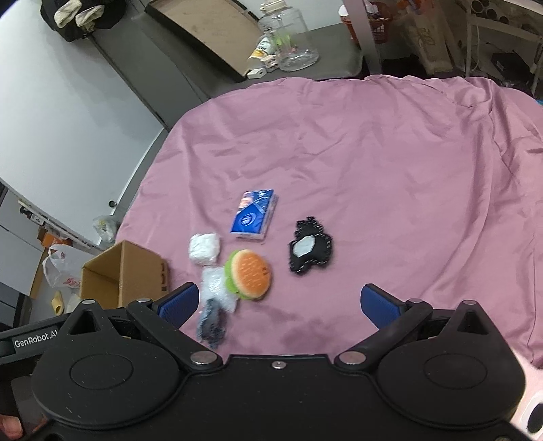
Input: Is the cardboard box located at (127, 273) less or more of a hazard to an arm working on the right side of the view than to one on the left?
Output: Less
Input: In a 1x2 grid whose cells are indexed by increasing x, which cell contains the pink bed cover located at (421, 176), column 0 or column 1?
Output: Column 1
